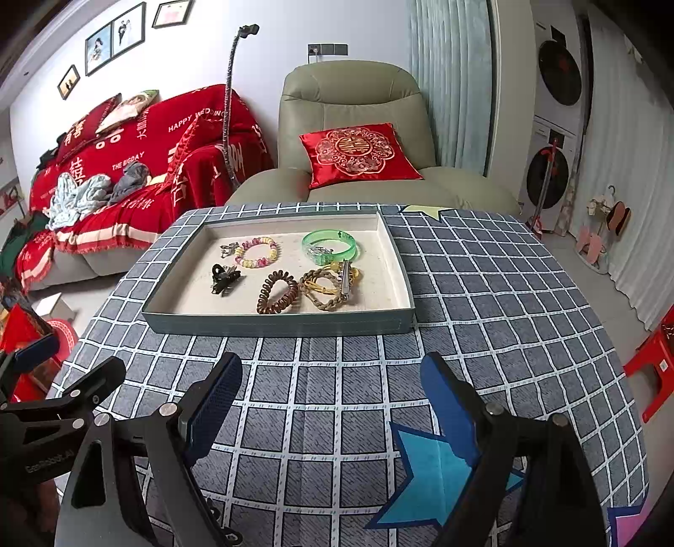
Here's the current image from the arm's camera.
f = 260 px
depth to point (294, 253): 35.5 cm.
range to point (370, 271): 32.1 cm.
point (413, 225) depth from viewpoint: 41.8 cm.
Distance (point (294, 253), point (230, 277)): 9.7 cm.
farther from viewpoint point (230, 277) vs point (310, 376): Point (230, 277).
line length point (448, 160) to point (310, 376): 129.7 cm.
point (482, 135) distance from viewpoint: 87.4 cm.
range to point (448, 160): 110.0 cm.
